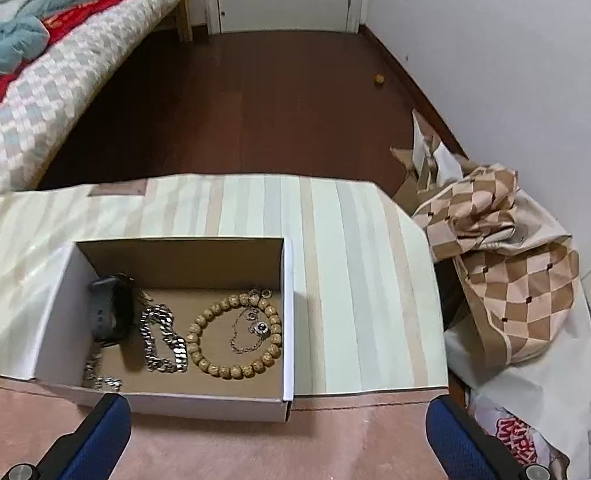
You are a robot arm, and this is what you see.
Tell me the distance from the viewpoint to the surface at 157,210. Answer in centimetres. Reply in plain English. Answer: Measured from the camera, the surface at 157,210 is 36.2 cm away.
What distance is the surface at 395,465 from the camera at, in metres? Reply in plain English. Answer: The range from the camera to the surface at 395,465 is 0.222 m.
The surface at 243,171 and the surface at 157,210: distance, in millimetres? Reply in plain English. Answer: The surface at 243,171 and the surface at 157,210 sit about 751 mm from each other.
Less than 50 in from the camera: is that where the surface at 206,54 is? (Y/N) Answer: N
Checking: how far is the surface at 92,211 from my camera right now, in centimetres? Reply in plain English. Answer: The distance from the camera to the surface at 92,211 is 36.1 cm.
